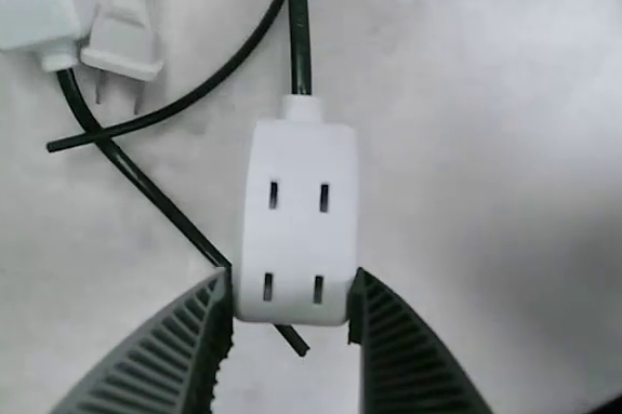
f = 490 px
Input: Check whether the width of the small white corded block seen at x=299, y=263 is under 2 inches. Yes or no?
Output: yes
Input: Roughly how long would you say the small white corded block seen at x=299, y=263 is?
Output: 2.2 inches or so.
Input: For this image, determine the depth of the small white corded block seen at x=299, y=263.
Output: Somewhere near 4.6 inches.
